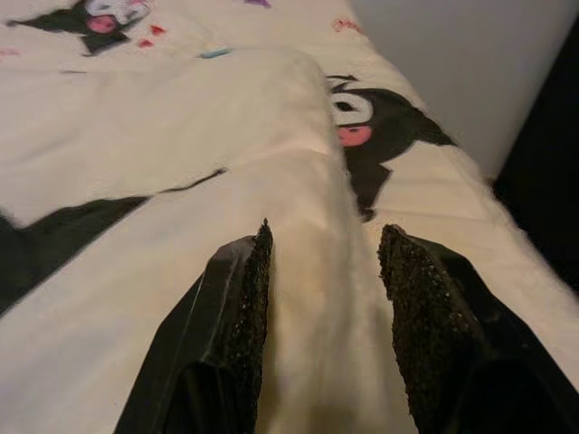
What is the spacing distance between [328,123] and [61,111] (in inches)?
6.69

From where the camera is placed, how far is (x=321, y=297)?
0.349 feet

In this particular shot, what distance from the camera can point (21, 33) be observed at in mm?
558

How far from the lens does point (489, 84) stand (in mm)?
874

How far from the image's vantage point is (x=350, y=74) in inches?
17.83

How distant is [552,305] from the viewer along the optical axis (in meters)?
0.213

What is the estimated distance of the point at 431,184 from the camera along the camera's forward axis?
0.291 m

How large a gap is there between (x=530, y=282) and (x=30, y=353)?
0.250m

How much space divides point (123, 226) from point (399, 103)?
1.071 feet

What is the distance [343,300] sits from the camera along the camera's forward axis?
0.378 ft

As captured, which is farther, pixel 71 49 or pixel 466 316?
pixel 71 49

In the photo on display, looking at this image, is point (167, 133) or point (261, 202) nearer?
point (261, 202)

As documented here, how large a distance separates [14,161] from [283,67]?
0.165m

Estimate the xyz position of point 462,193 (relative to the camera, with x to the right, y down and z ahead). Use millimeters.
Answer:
(134, -17, 286)

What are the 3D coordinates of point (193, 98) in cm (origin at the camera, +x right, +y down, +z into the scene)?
(-5.8, -7.0, 22.2)

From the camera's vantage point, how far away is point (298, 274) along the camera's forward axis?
0.109 metres

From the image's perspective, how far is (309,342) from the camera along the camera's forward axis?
9.4 cm

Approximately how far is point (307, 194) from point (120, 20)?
1.989ft

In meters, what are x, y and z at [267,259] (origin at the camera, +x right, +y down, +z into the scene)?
(-0.007, 0.013, 0.110)

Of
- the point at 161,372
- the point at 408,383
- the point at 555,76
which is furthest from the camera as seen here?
the point at 555,76

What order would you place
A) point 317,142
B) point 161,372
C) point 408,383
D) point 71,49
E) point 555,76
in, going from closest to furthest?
point 161,372 → point 408,383 → point 317,142 → point 71,49 → point 555,76

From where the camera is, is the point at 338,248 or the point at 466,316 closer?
the point at 466,316

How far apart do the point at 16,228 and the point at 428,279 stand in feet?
0.550
